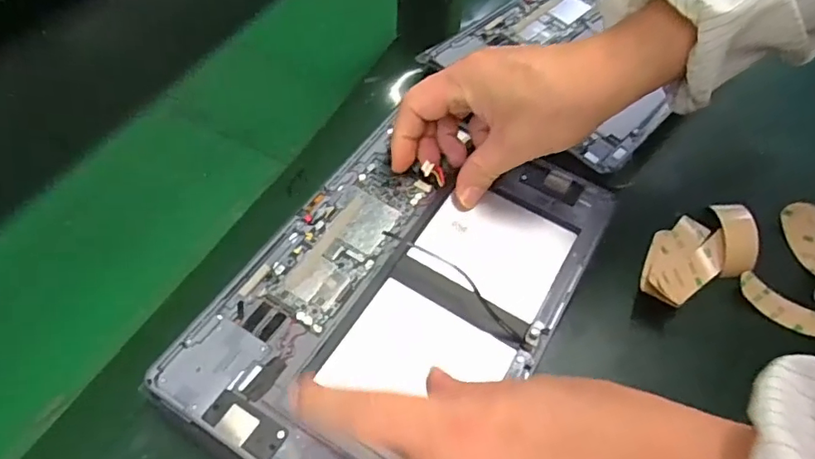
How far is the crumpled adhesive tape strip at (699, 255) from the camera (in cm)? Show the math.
Edge pixels: (639, 283), (756, 224)
True size ≈ 8.5 cm
Size in the image = √((756 − 639)² + (283 − 224)²) = 131 px
Focal length ≈ 550 px
Depth = focal length × true size / size in the image = 550 × 8.5 / 131 = 35.7 cm
